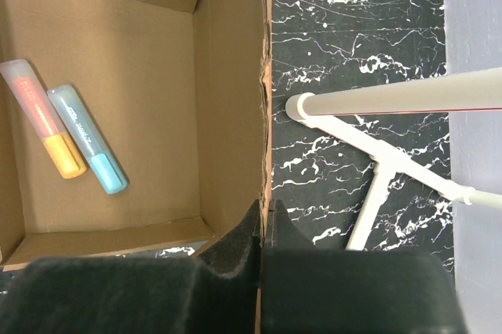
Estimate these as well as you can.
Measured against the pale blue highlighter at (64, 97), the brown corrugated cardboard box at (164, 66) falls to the right in the image.
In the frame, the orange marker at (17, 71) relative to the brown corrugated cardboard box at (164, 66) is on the left.
